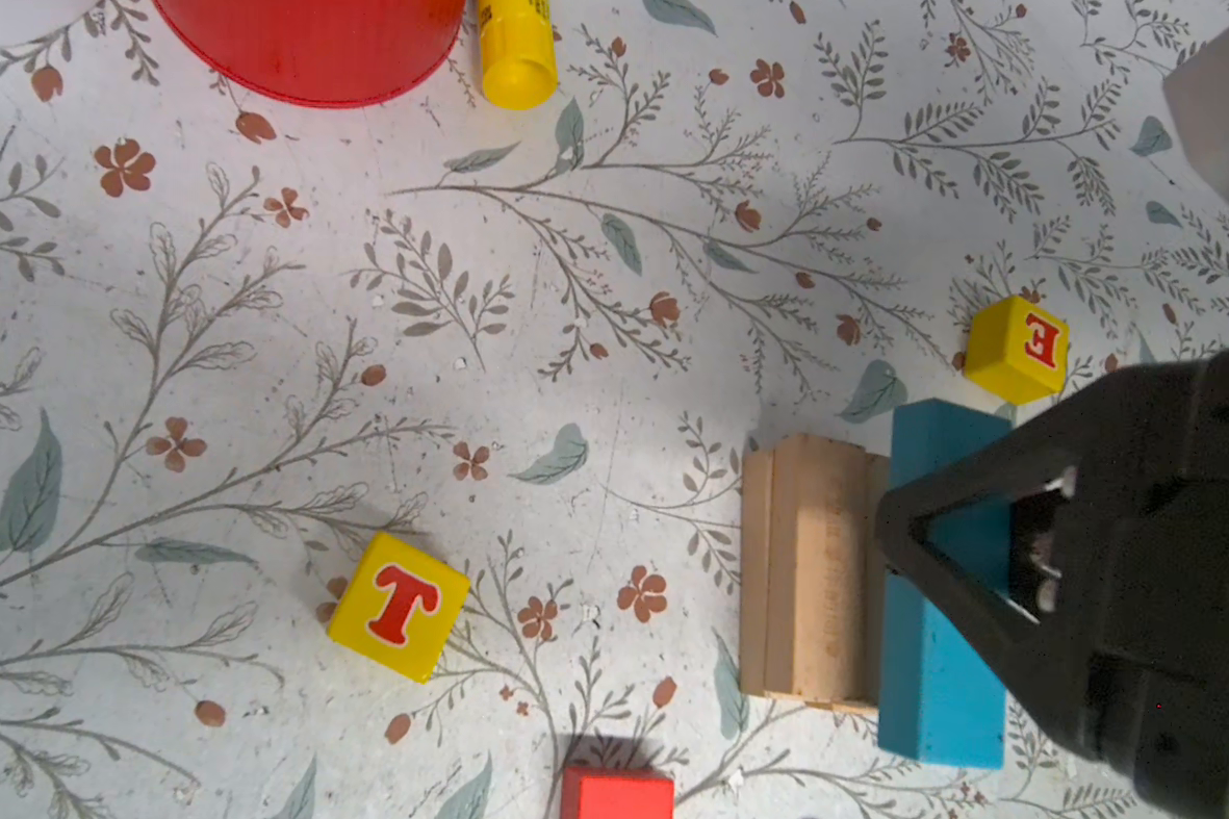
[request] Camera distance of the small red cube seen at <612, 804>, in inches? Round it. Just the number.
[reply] 8
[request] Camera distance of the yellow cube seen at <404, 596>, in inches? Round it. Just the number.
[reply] 7
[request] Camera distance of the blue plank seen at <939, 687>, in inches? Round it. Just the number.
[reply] 7
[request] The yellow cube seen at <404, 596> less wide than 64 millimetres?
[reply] Yep.
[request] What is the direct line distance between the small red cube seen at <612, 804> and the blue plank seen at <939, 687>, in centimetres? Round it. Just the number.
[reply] 9
